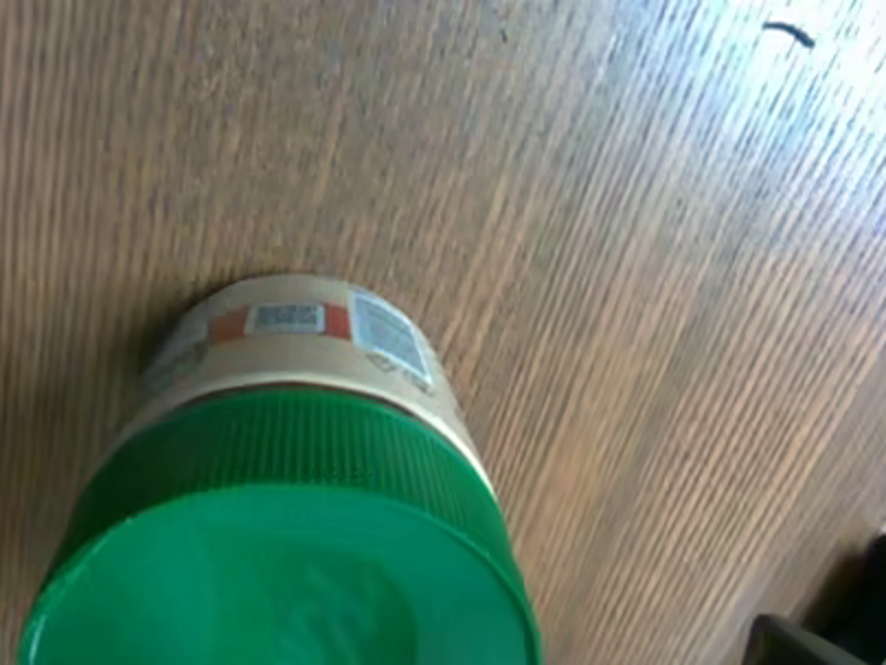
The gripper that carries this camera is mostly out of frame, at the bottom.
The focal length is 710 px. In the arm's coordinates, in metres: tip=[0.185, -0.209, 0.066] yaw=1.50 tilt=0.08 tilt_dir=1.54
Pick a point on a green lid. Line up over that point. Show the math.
Green lid: pixel (284, 637)
Spot straight below the gripper: (375, 653)
Gap right in the picture: about -0.012 m
Gap up in the picture: about 0.009 m
Picture right, in the arm's axes = (cos(yaw), sin(yaw)) = (cos(1.50), sin(1.50)) = (0.071, 0.997)
Picture up, in the arm's axes = (-sin(yaw), cos(yaw)) = (-0.997, 0.071)
Move = gap right * picture right + gap up * picture up = -0.012 * (0.071, 0.997) + 0.009 * (-0.997, 0.071) = (-0.010, -0.011) m
Target = tip + move = (0.185, -0.209) + (-0.010, -0.011) = (0.175, -0.220) m
Distance to move = sqrt((-0.010)^2 + (-0.011)^2) = 0.015 m
Lined up to begin with (within 0.02 m)? 0.015 < 0.02, so yes
